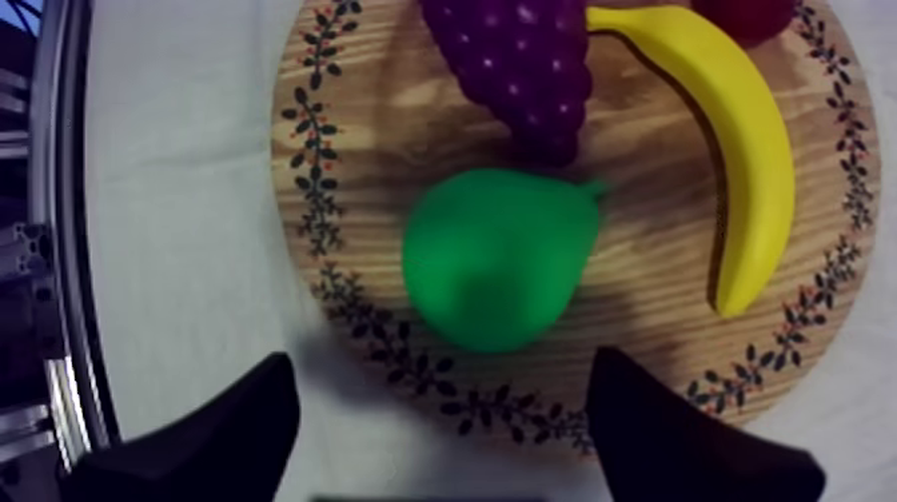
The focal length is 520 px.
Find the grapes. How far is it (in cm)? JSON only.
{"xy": [513, 62], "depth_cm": 18.2}
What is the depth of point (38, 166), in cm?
23.5
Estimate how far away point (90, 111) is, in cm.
23.0
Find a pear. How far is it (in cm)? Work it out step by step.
Pixel: (498, 257)
Opposite edges: (484, 351), (509, 170)
Apparent size = √((509 − 484)² + (351 − 170)²) = 183 px
True size ≈ 6.3 cm
Depth = focal length × true size / apparent size = 520 × 6.3 / 183 = 17.9 cm
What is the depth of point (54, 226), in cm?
23.3
